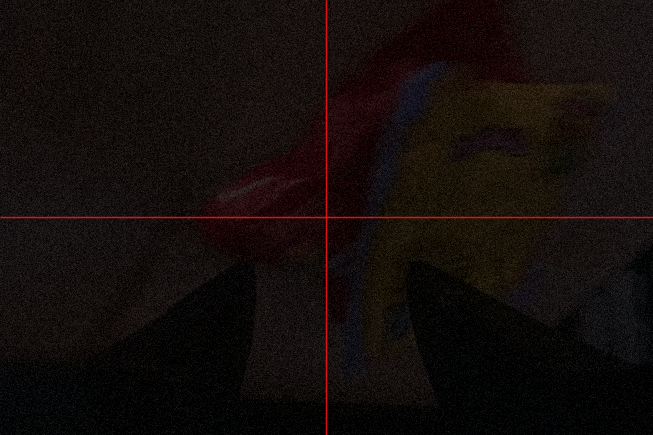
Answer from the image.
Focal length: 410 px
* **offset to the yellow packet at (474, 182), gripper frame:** Right: 32 millimeters, up: 29 millimeters and back: 3 millimeters
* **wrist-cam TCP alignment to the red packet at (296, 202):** Left: 11 millimeters and up: 26 millimeters
